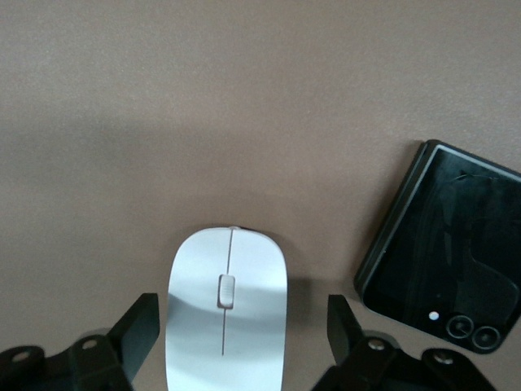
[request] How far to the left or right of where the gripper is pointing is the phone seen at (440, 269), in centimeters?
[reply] right: 9.1
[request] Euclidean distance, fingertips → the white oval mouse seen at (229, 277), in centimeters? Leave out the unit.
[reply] 3.6
